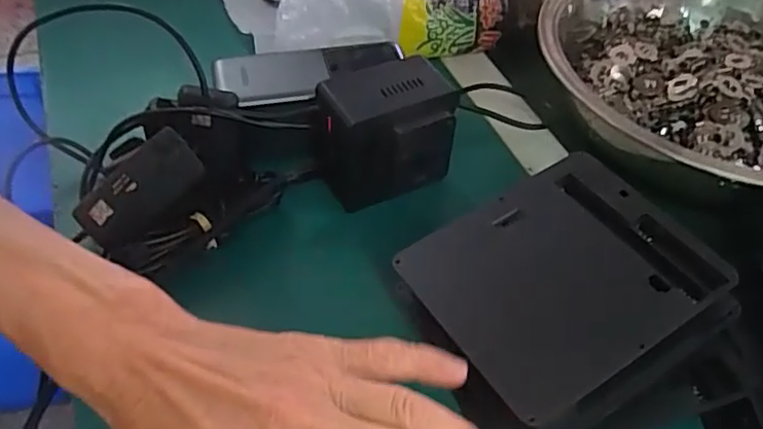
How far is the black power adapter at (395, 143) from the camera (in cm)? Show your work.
Edge pixels: (388, 61), (387, 200)
True size ≈ 8.6 cm
Size in the image = √((388 − 387)² + (200 − 61)²) = 139 px
Focal length ≈ 630 px
Depth = focal length × true size ÷ size in the image = 630 × 8.6 ÷ 139 = 39.0 cm
